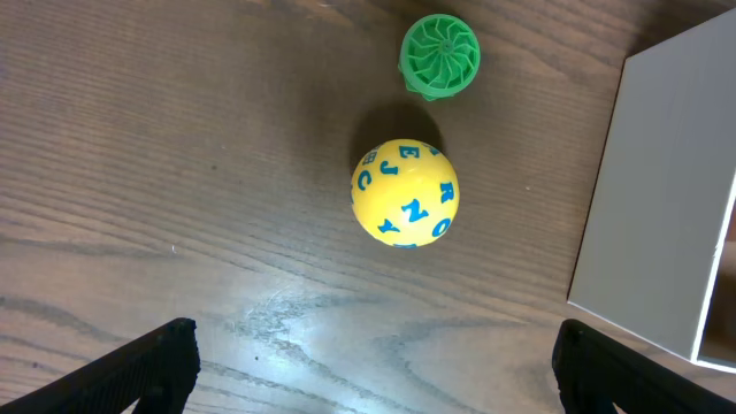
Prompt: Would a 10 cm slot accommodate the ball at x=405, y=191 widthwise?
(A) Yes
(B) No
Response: (A) Yes

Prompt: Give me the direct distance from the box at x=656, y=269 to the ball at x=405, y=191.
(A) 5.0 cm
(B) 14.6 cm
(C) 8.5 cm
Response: (B) 14.6 cm

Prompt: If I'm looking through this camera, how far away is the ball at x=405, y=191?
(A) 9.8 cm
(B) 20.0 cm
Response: (B) 20.0 cm

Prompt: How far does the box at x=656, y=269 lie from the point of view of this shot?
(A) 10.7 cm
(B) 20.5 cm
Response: (B) 20.5 cm

